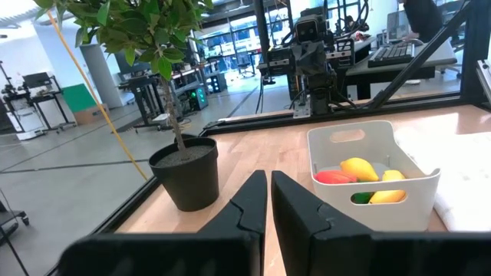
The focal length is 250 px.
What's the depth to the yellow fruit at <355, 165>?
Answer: 38.5cm.
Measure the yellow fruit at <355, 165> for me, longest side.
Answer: 5.4cm.
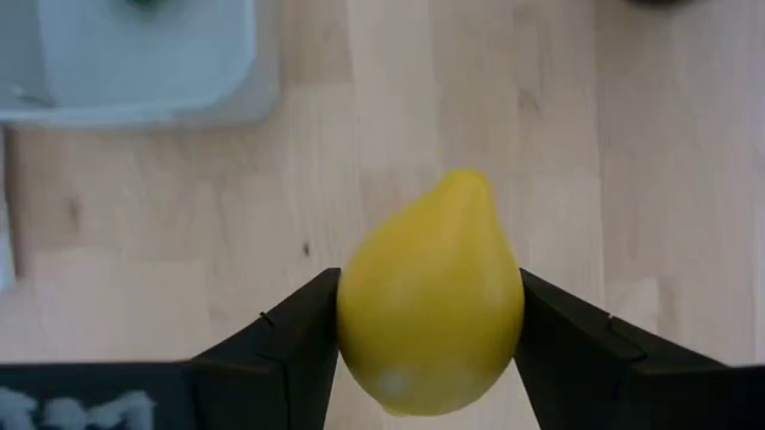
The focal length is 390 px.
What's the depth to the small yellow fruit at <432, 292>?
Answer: 7.3cm.
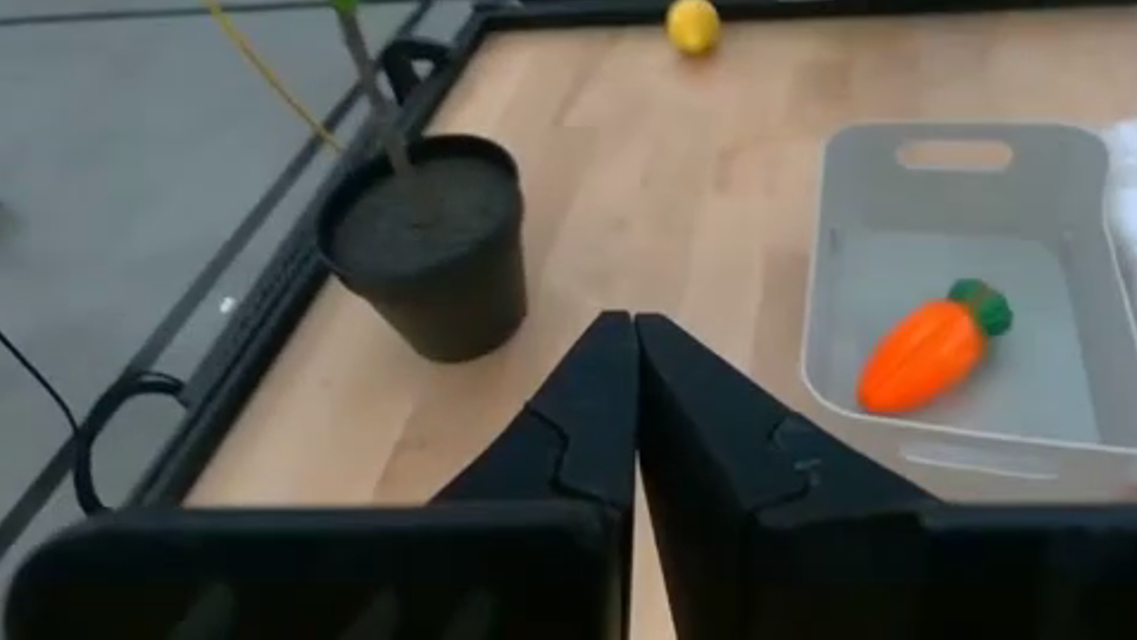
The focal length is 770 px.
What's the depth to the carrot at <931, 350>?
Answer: 36.9cm.
